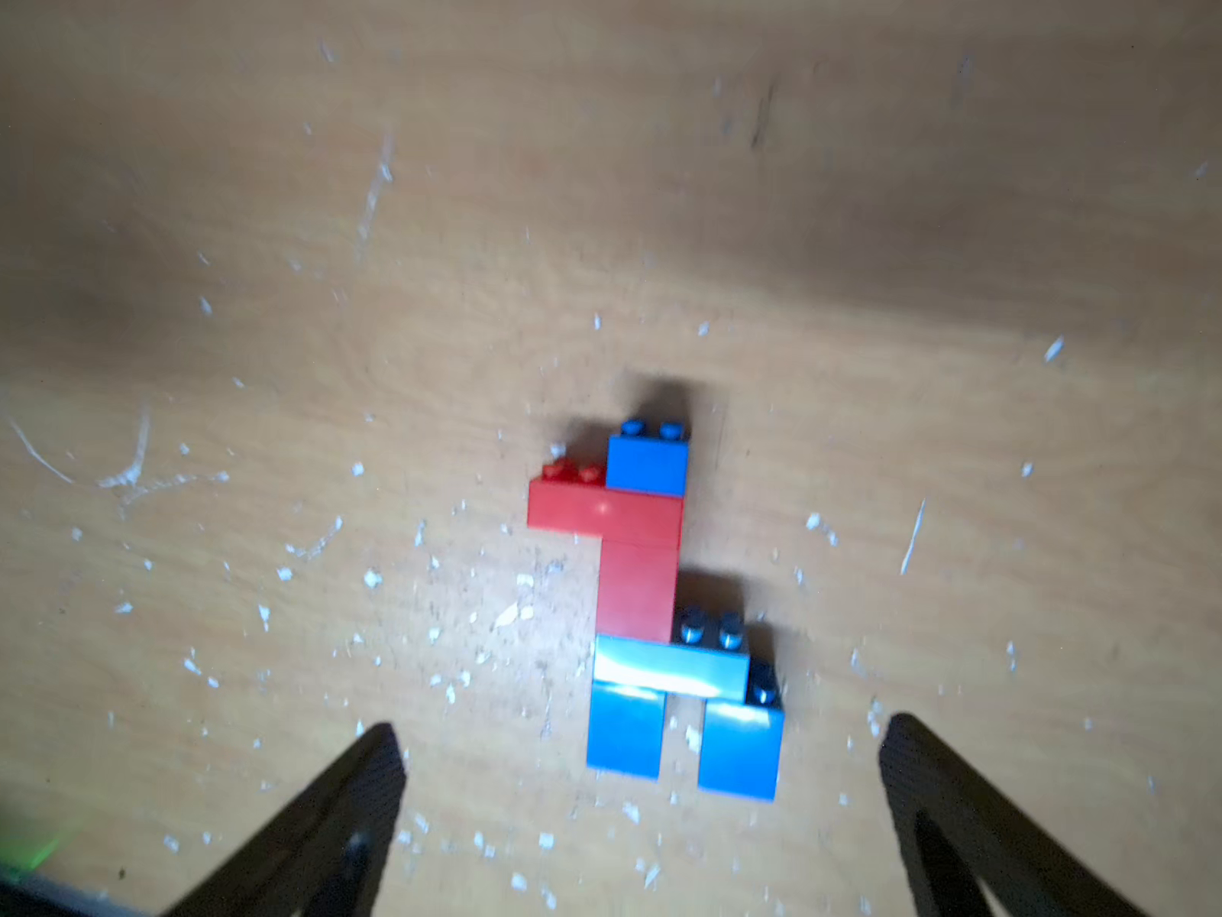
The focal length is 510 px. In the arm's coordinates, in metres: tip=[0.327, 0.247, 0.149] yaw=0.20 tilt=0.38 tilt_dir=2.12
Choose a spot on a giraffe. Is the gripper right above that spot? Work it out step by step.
Giraffe: pixel (649, 605)
Where the gripper would land: (669, 566)
Gap right in the picture ≈ -0.007 m
Gap up in the picture ≈ -0.015 m
Picture right, in the arm's axes = (cos(yaw), sin(yaw)) = (cos(0.20), sin(0.20)) = (0.980, 0.199)
Picture up, in the arm's axes = (-sin(yaw), cos(yaw)) = (-0.199, 0.980)
Move = gap right × picture right + gap up × picture up = -0.007 × (0.980, 0.199) + (-0.015) × (-0.199, 0.980) = (-0.004, -0.016) m
Target = tip + move = (0.327, 0.247) + (-0.004, -0.016) = (0.323, 0.231) m
Length of the move = √((-0.004)² + (-0.016)²) = 0.016 m
Lined up (within 0.02 m)? 0.016 < 0.02, so yes
